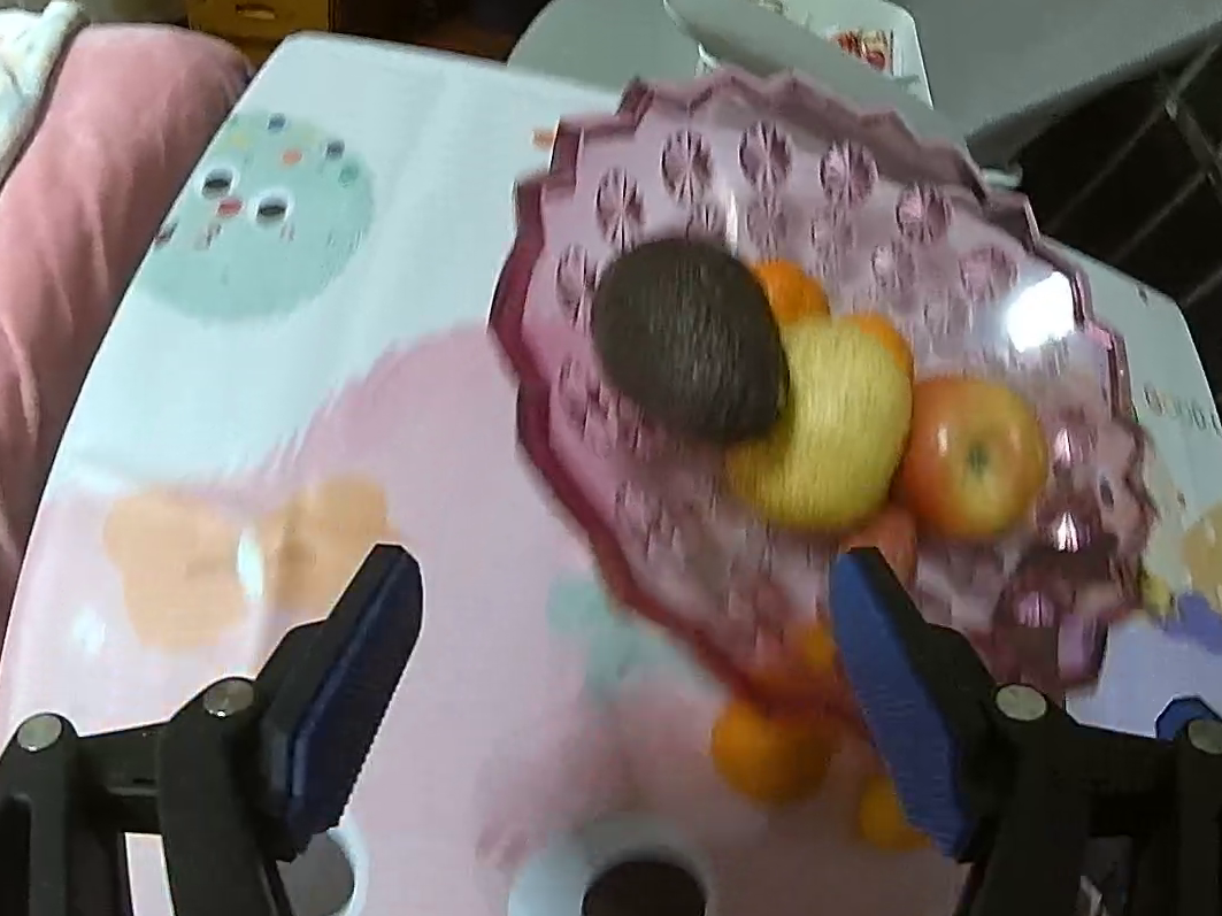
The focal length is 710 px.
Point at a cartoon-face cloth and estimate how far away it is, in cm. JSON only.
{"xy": [196, 564], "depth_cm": 20.2}
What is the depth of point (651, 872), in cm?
18.9
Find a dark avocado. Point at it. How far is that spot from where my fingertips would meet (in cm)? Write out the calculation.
Where the fingertips would meet: pixel (616, 562), depth ≈ 13.1 cm
Dark avocado: pixel (688, 331), depth ≈ 19.3 cm
Ahead = object depth − fingertip depth = 19.3 − 13.1 = 6.2 cm
Right of the fingertips ≈ 1.9 cm
Down from the fingertips ≈ -4.7 cm
Distance = √(ahead² + right² + down²) = √(6.2² + 1.9² + (-4.7)²) = 8.0 cm
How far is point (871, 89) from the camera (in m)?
0.411
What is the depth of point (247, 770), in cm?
6.5
